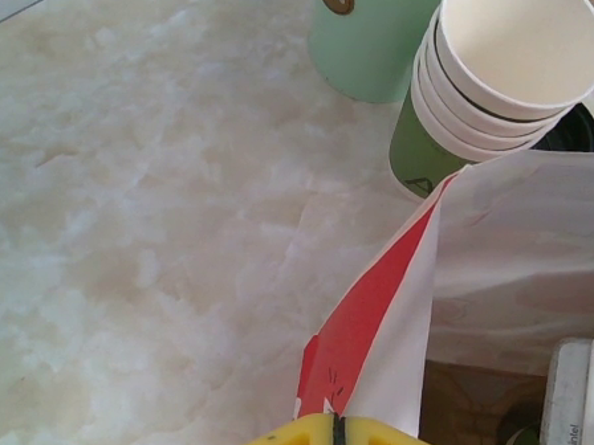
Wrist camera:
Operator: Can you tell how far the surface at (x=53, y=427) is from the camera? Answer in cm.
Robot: Close to 31.7 centimetres.
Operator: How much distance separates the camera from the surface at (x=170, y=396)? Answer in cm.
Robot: That's 32.8 centimetres.
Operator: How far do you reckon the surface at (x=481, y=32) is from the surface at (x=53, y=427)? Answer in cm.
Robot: Just about 34.5 centimetres.
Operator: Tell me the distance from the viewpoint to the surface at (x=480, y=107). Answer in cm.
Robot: Close to 25.6 centimetres.
